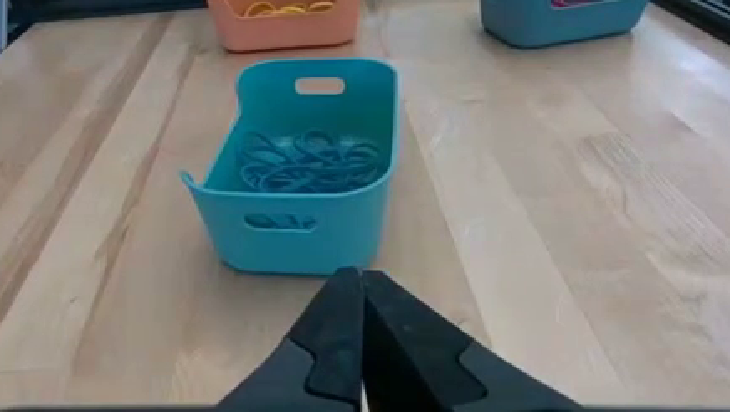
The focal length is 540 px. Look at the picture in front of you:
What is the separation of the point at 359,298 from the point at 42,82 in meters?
0.52

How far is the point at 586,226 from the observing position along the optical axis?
312 millimetres

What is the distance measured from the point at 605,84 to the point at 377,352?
0.43 metres

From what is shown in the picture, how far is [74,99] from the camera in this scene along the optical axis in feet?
1.50

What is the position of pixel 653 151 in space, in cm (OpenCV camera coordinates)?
(18.7, -3.6, 37.2)

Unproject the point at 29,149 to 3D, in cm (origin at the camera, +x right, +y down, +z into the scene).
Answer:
(-25.7, -4.3, 39.0)

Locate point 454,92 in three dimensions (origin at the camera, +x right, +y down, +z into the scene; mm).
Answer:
(72, -92, 450)

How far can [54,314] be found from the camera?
261 millimetres

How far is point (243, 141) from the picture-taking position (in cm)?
34.6

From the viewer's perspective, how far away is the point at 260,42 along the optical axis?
1.715 ft

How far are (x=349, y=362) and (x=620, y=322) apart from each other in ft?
0.74

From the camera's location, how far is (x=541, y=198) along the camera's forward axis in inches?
13.14

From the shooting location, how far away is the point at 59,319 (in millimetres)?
258

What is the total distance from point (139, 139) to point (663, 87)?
41.0 centimetres

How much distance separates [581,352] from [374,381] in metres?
0.18

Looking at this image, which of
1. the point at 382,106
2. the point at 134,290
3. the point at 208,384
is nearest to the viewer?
the point at 208,384

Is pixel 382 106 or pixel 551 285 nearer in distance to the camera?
pixel 551 285

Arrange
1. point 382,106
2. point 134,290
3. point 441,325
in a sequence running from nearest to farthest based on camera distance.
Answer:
point 441,325 < point 134,290 < point 382,106

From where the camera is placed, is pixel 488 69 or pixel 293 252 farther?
pixel 488 69

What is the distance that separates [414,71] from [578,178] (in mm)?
192

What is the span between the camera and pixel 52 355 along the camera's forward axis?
24.0 centimetres

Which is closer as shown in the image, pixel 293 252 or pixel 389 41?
pixel 293 252

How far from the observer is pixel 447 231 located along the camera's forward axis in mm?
311
